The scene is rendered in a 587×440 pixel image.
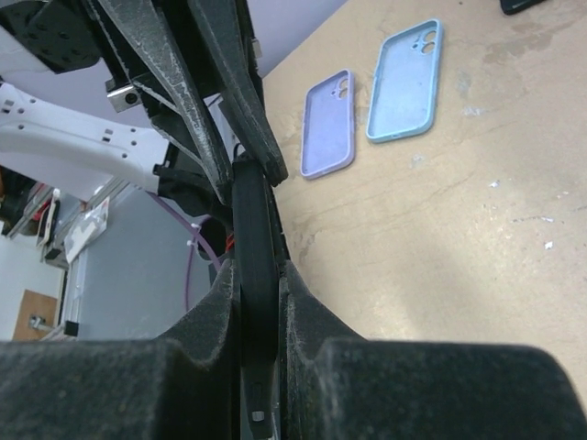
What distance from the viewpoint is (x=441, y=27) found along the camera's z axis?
0.468m

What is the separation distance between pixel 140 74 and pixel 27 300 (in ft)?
10.364

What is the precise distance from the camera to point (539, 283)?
0.313 metres

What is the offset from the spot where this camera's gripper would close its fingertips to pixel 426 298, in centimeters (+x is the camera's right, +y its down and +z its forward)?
(13.0, 5.2, 21.4)

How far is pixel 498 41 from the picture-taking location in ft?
1.378

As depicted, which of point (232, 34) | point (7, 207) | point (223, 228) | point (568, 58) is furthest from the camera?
point (7, 207)

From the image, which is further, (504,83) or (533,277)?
(504,83)

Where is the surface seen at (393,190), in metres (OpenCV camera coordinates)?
(0.105, -0.031, 0.430)

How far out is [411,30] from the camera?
493mm

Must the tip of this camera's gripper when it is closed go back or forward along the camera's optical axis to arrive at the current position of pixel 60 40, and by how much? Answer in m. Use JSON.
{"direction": "forward", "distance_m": 0.106}

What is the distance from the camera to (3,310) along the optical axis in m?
2.505

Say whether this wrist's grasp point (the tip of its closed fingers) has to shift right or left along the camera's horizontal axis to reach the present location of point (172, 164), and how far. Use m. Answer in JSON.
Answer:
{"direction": "left", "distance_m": 0.127}

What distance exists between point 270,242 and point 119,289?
0.680 m

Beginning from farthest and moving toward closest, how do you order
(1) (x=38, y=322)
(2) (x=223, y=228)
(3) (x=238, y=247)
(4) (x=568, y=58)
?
(1) (x=38, y=322) > (2) (x=223, y=228) > (4) (x=568, y=58) > (3) (x=238, y=247)

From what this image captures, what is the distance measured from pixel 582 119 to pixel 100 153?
45.7 centimetres

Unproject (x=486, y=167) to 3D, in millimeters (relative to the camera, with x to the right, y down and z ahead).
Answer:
(175, -48, 375)

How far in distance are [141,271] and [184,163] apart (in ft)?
1.055

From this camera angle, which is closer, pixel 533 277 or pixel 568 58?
pixel 533 277

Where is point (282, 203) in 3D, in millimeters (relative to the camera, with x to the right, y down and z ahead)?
(-17, -22, 534)

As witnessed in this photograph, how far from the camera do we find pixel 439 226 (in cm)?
38.2

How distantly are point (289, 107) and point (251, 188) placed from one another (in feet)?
1.628

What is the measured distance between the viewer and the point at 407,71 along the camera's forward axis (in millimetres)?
477

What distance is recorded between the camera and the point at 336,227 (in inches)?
18.12

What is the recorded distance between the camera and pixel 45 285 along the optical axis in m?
2.827

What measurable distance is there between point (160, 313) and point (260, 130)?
52.6 cm

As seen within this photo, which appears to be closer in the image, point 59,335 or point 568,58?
point 568,58

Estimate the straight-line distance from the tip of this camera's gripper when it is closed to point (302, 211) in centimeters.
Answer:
35.6
